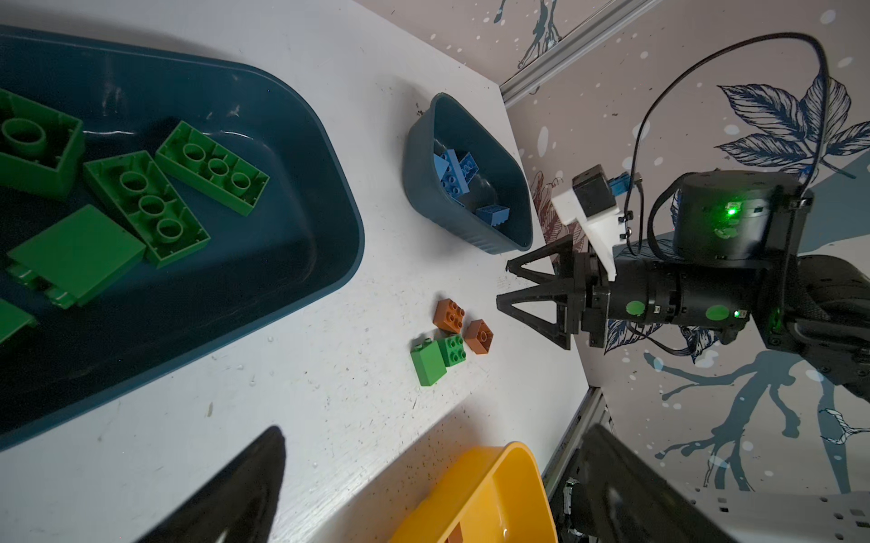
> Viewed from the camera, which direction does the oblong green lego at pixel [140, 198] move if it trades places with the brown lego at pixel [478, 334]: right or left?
right
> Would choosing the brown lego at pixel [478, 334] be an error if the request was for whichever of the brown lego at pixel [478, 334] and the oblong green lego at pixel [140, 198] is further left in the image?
yes
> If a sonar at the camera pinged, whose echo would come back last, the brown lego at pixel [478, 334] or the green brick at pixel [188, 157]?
the brown lego
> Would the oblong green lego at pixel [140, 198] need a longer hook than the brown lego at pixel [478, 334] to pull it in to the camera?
no
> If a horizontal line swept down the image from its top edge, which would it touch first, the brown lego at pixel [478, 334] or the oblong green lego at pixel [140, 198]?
the oblong green lego
